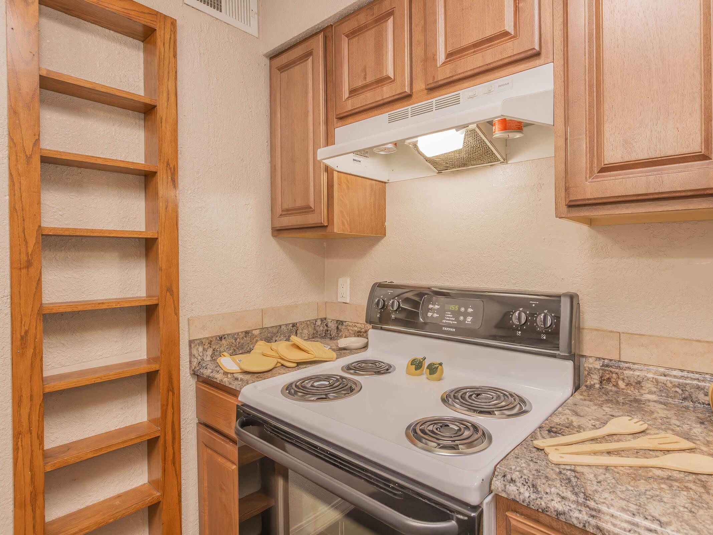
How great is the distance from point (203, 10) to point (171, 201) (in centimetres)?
81

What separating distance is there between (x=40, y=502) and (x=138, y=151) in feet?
3.90

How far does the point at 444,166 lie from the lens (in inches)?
59.4

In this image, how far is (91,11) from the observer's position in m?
1.32

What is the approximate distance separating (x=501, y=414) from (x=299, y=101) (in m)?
1.40

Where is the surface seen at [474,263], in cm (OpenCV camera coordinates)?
(45, -1, 150)

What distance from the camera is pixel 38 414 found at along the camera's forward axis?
1196 mm

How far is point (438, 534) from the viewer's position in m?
0.72

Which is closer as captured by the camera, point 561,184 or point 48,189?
point 561,184

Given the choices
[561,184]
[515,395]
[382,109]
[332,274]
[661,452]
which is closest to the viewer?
[661,452]

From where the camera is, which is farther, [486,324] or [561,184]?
[486,324]

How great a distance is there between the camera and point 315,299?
6.70 ft

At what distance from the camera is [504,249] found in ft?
4.64

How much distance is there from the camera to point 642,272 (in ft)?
3.72

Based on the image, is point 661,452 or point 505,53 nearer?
point 661,452

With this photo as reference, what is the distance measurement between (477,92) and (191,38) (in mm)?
1171

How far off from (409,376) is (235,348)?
31.4 inches

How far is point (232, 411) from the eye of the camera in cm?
136

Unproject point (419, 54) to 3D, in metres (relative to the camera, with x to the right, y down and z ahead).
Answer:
(0.21, -0.69, 1.26)

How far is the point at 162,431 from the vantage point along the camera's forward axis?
1.45 m

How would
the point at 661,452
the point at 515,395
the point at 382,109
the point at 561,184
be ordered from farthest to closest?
the point at 382,109
the point at 515,395
the point at 561,184
the point at 661,452

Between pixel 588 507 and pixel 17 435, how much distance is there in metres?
1.47

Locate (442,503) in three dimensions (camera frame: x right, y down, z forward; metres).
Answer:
(0.16, 0.45, 0.75)
